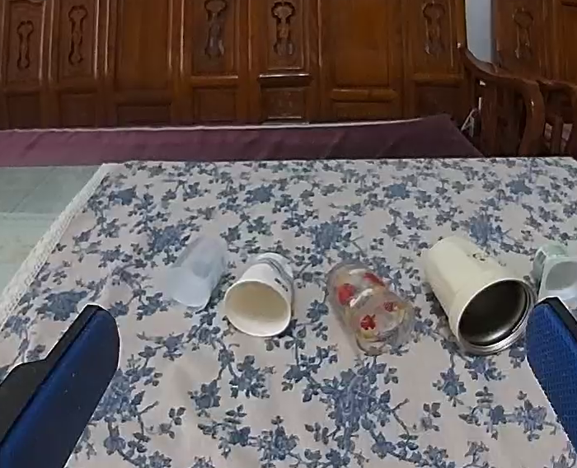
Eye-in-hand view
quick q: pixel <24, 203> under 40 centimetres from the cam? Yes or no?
No.
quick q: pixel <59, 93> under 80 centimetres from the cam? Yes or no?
No.
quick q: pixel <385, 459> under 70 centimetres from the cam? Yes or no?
Yes.
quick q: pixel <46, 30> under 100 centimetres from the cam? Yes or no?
No.
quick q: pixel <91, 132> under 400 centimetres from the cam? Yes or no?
Yes.
